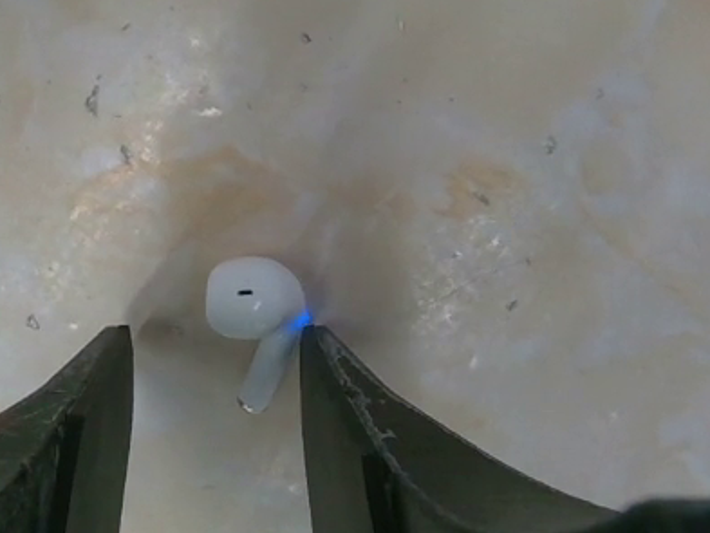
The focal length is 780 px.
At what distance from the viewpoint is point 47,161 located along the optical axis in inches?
5.54

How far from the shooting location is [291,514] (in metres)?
0.16

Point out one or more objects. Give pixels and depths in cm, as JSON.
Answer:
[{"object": "earbud", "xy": [255, 302], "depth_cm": 14.8}]

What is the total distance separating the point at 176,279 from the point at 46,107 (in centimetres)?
4.1

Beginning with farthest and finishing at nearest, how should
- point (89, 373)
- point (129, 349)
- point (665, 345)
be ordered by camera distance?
point (665, 345)
point (129, 349)
point (89, 373)

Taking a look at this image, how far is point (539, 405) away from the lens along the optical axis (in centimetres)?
16.0

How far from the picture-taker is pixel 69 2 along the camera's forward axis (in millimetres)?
133

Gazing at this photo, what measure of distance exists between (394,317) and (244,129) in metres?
0.05

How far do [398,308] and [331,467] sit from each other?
5.3 cm

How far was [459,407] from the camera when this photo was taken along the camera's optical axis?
15.9cm

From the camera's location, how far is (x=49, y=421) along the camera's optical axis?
0.301 ft

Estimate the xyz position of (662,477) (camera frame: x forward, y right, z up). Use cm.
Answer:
(16.6, 6.0, -4.2)

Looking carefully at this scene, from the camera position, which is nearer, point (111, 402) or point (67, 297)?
point (111, 402)

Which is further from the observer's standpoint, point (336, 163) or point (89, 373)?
point (336, 163)

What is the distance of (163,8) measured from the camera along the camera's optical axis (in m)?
0.14

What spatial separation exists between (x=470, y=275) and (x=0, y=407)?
98 mm

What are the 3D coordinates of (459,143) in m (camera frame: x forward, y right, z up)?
(0.145, 0.018, 0.022)

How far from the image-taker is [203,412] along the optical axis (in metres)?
0.16
